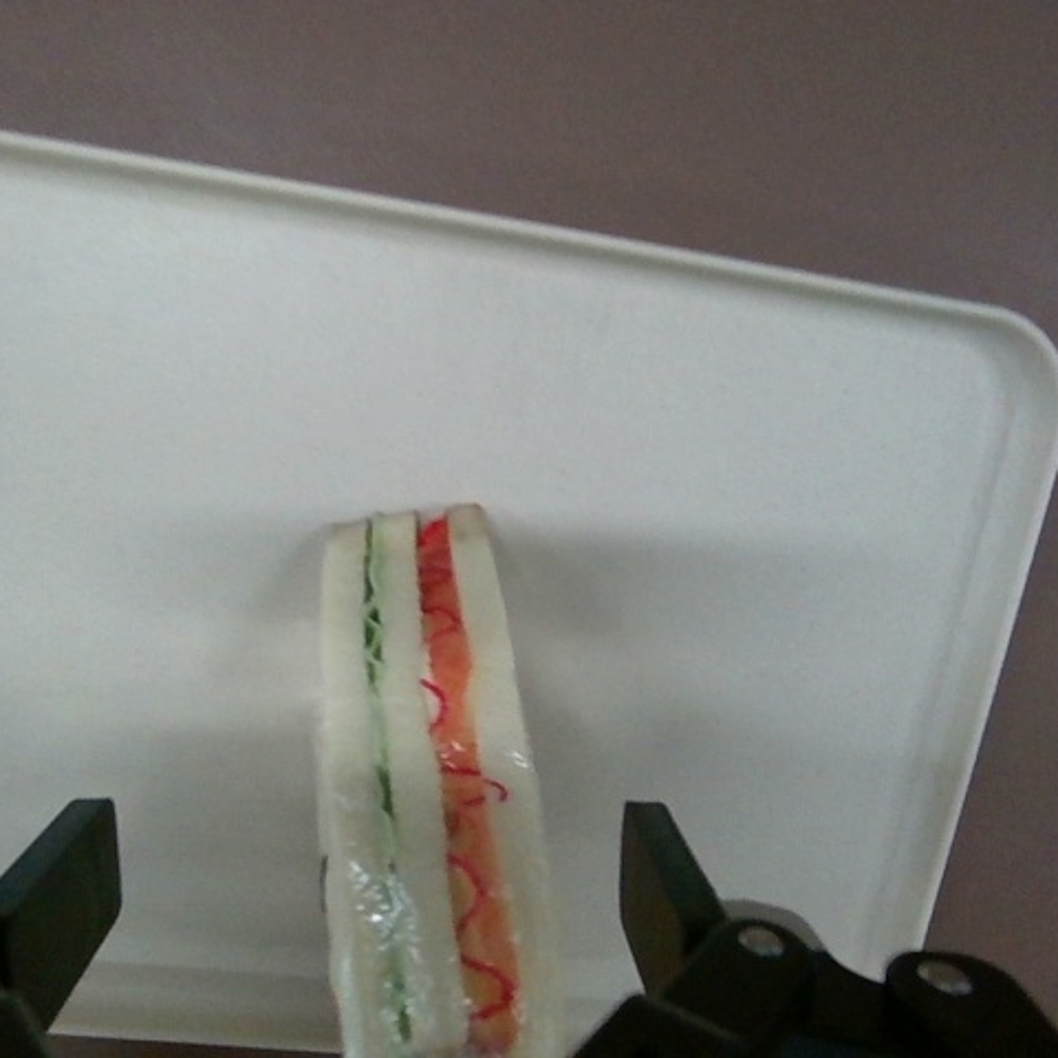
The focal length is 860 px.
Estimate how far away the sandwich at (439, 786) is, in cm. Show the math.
True span ≈ 4.8 cm
Opposite edges: (316, 797), (536, 779)
Span in the image = √((536 - 316)² + (797 - 779)²) = 221 px
Distance = focal length · true span / span in the image = 860 · 4.8 / 221 = 18.7 cm
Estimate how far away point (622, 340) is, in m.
0.25
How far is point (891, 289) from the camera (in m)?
0.25
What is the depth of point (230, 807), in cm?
26.8
